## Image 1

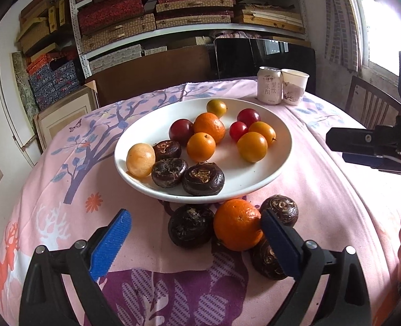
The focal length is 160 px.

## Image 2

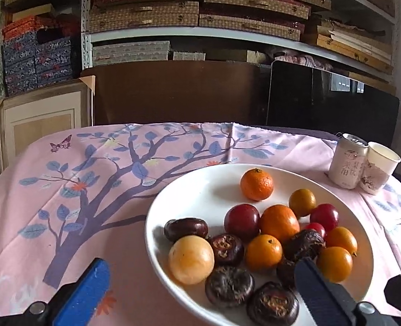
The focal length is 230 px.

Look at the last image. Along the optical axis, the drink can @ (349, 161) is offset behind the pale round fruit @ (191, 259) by 0.171 m.
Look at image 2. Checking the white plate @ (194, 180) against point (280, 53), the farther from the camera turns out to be point (280, 53).
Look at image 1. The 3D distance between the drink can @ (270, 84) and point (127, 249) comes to 0.406 m.
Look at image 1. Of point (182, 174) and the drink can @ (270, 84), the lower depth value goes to point (182, 174).
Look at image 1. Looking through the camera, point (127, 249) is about 0.136 m away.
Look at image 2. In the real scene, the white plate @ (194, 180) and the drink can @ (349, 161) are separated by 0.272 m, point to point.
